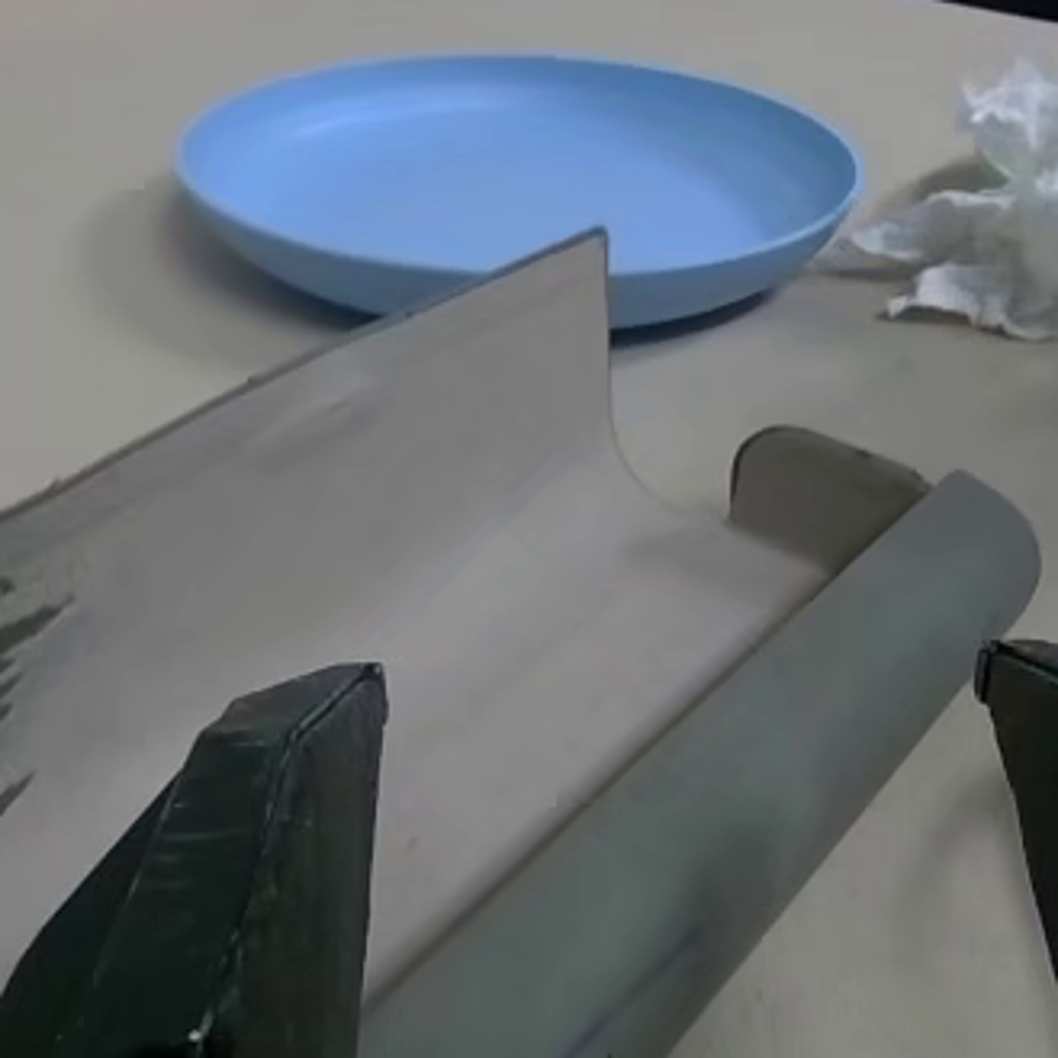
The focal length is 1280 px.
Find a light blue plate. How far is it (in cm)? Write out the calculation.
Position in the image: (294, 181)
Edge pixels: (177, 169), (848, 205)
Apparent size = √((848 - 177)² + (205 - 169)²) = 672 px
Actual size ≈ 17.7 cm
Depth = focal length × actual size / apparent size = 1280 × 17.7 / 672 = 33.7 cm
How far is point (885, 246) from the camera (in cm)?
34.5
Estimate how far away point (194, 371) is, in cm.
28.8
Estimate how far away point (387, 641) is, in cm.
20.4
